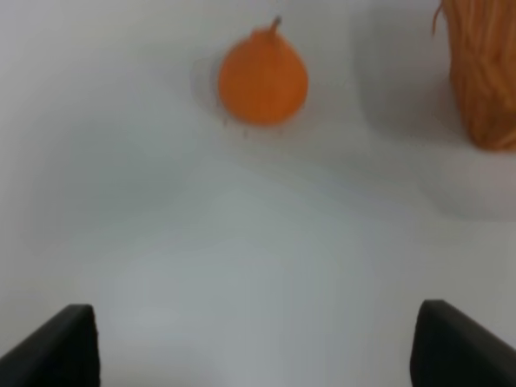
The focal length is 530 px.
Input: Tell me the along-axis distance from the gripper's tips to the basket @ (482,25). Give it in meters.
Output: 0.346 m ahead.
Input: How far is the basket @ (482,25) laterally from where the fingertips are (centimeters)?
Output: It's 19.0 cm to the right.
